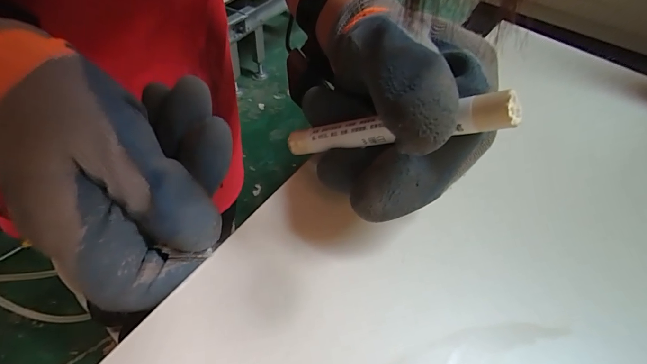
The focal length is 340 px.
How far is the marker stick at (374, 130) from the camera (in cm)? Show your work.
Edge pixels: (288, 145), (521, 106)
Real size ≈ 9.8 cm
Size in pixels = √((521 − 288)² + (145 − 106)²) = 236 px
Distance from the camera = focal length × real size / size in pixels = 340 × 9.8 / 236 = 14.1 cm
